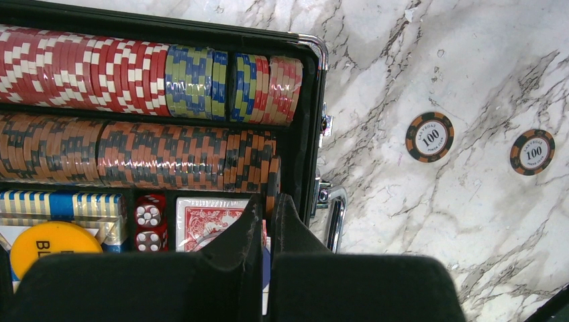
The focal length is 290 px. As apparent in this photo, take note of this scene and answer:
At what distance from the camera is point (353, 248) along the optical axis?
24.3 cm

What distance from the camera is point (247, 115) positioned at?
0.538ft

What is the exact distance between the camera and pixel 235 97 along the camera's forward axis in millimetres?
157

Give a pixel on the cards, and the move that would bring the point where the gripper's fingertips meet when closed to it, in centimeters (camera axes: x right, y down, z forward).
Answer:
(209, 225), offset (-4.5, 2.2, 4.3)

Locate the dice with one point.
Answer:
(151, 222)

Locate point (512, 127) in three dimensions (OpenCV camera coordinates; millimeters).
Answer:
(187, -30, 239)

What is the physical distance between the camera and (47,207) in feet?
0.566

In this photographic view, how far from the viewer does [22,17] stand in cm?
14.4

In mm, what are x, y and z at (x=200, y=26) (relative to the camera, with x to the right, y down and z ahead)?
(-47, -74, 156)

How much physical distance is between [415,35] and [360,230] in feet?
0.508

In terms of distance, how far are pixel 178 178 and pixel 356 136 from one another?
0.429 feet

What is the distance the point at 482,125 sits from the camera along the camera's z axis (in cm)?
23.4

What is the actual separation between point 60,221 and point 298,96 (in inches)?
6.19

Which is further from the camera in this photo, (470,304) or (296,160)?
(470,304)

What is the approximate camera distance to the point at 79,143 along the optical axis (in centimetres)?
15.1

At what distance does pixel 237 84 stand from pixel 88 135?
0.083 metres

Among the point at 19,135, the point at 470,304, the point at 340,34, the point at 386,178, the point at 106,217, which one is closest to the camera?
the point at 19,135

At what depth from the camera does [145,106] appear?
6.13 inches

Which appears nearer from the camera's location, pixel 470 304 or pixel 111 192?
pixel 111 192
